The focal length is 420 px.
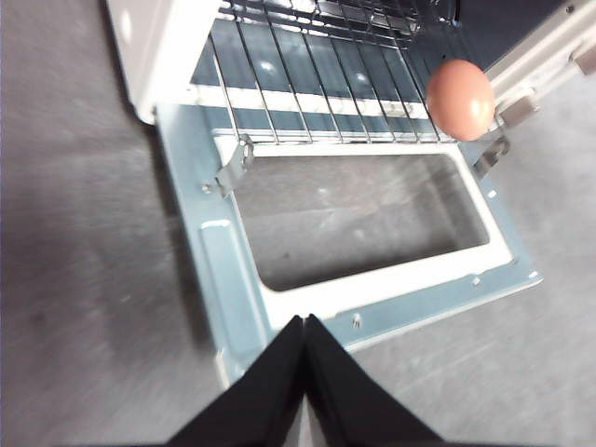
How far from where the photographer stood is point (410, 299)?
28.6 centimetres

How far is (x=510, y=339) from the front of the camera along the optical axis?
0.382m

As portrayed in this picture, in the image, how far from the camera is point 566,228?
51.8cm

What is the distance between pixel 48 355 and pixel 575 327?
470mm

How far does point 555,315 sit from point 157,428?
15.48 inches

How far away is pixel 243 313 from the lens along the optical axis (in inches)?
8.85

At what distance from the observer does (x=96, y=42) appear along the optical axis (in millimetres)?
298

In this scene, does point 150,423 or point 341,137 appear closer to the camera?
point 150,423

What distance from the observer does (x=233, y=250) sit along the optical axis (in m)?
0.239

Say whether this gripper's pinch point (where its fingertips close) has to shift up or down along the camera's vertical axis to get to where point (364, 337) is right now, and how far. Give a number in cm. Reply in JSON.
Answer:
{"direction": "down", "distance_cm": 3.8}

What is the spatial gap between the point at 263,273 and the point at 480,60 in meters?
0.276

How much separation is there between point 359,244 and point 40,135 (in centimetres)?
22.9

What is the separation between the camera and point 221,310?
0.723 ft

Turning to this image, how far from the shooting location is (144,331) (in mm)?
232

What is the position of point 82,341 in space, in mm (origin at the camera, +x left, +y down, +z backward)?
(113, 59, -216)

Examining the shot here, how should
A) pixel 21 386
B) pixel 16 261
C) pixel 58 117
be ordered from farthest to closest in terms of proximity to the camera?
pixel 58 117 > pixel 16 261 > pixel 21 386

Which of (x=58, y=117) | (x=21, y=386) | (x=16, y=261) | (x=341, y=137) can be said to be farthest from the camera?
(x=341, y=137)

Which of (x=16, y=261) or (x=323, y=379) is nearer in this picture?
(x=323, y=379)

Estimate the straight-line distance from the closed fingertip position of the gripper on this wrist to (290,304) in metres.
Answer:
0.119

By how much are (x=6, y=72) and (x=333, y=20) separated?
0.893ft

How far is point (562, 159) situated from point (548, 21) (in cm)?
33.1

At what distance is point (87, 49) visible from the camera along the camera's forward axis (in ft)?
0.955

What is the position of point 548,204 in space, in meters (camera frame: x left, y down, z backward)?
(-0.297, -0.024, -0.521)

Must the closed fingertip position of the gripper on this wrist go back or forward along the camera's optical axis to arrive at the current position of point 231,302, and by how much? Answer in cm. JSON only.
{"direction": "forward", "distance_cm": 10.2}

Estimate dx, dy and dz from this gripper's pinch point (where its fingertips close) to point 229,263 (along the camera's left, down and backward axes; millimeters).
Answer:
(43, -8, -112)

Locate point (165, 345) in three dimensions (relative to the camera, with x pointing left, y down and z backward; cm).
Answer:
(7.7, 6.7, -23.5)

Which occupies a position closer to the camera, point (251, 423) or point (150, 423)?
point (251, 423)
